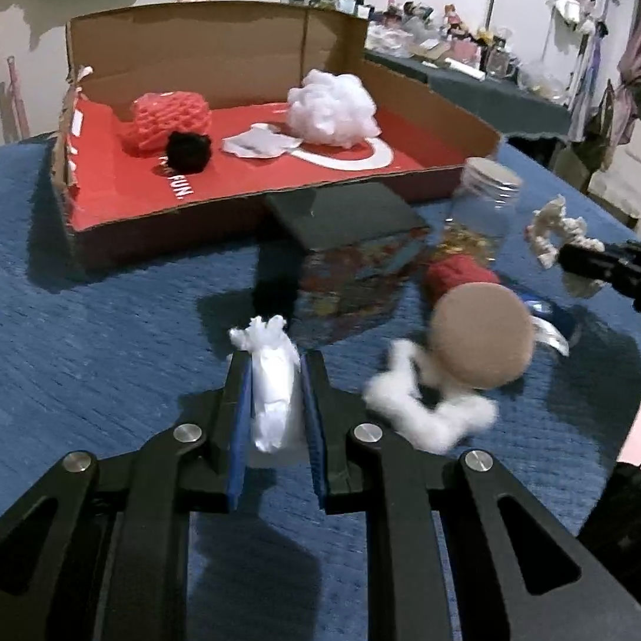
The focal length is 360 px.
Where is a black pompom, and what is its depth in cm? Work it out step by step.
Pixel: (188, 151)
Edges: (165, 153), (211, 153)
Span in pixels = 211 − 165 = 46 px
Physical span ≈ 3.7 cm
Depth = focal length × physical span ÷ span in pixels = 360 × 3.7 ÷ 46 = 29.0 cm
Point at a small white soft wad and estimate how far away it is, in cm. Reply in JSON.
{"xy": [272, 389], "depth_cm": 11.3}
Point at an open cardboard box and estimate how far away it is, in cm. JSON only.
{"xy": [431, 100], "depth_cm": 33.6}
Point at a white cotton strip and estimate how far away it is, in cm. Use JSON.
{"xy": [424, 412], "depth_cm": 13.6}
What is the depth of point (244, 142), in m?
0.31
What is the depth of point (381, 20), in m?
1.11
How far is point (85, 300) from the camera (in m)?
0.18
